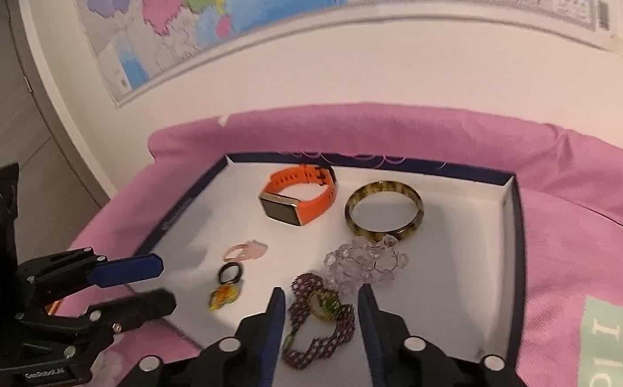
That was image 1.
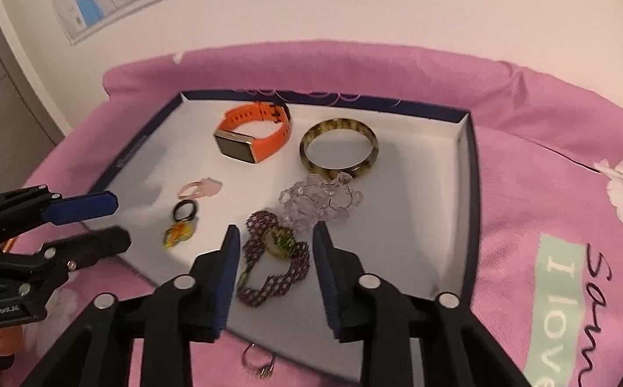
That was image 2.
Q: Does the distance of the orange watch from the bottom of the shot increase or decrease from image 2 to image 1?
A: decrease
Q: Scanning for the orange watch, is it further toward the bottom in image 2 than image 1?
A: no
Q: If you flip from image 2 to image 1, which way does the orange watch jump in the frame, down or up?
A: down
